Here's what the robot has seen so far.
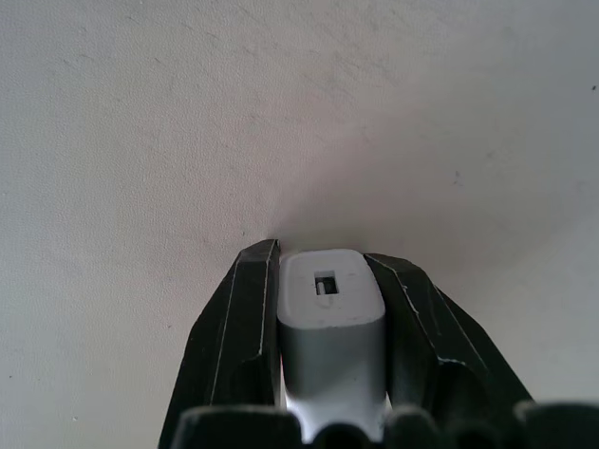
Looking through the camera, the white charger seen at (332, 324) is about seven centimetres away.
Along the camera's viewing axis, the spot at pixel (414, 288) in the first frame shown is seven centimetres out.
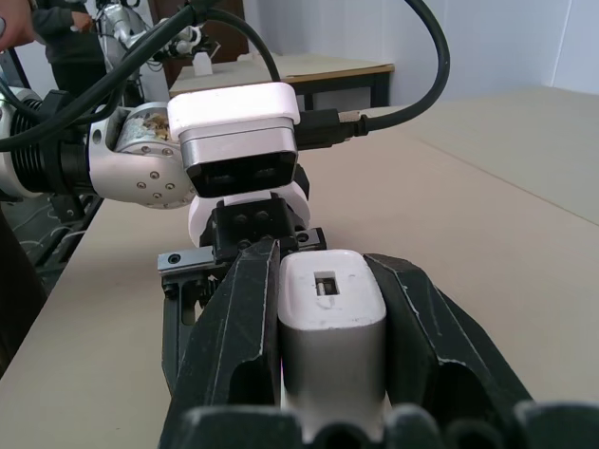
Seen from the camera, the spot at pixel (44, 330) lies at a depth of twenty-four centimetres.
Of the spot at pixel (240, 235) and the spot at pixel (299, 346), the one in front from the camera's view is the spot at pixel (299, 346).
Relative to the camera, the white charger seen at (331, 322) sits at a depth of seven centimetres.
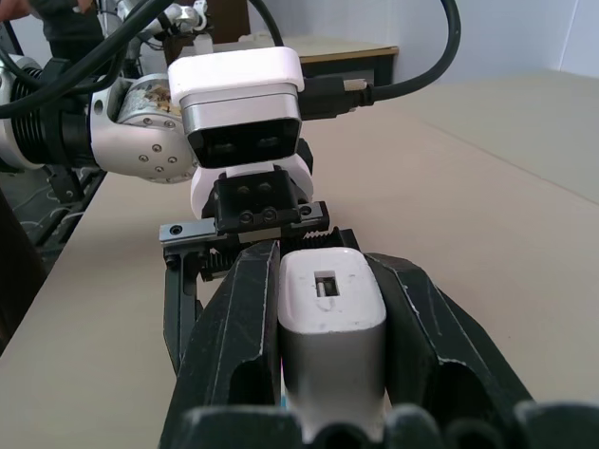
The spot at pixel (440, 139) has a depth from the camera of forty-seven centimetres.
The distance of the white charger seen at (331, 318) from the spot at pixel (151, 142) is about twenty centimetres.
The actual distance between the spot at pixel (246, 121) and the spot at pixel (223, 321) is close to eight centimetres.
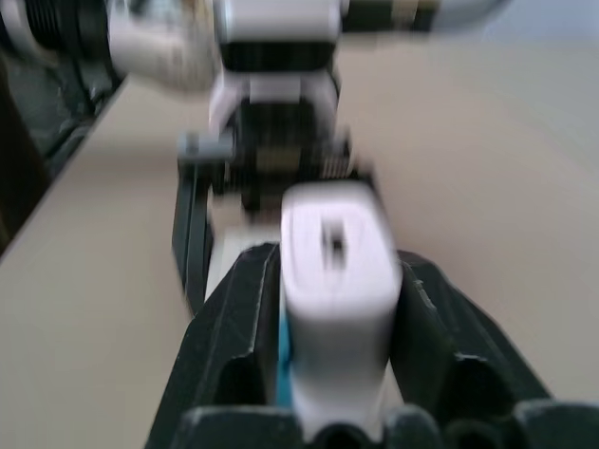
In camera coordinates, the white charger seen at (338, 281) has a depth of seven centimetres.
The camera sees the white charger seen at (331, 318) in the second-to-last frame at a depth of seven centimetres.
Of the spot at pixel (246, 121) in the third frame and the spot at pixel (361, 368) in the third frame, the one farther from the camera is the spot at pixel (246, 121) in the third frame.
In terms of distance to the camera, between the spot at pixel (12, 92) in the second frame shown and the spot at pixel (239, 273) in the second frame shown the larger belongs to the spot at pixel (12, 92) in the second frame shown.
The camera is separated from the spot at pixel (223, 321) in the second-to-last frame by six centimetres.
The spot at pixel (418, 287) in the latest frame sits seven centimetres from the camera.
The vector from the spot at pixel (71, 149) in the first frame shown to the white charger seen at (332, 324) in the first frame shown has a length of eight centimetres.
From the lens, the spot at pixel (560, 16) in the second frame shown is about seventy-four centimetres away.
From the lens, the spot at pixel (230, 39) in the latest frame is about twelve centimetres away.
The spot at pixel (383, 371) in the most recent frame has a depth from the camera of eight centimetres.
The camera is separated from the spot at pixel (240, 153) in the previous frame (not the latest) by fifteen centimetres.
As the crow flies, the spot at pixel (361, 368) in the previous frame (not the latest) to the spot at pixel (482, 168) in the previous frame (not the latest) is thirty-seven centimetres.
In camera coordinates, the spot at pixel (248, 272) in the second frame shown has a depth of eight centimetres.
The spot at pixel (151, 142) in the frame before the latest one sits twenty-three centimetres from the camera.
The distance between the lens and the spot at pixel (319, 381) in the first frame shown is seven centimetres.
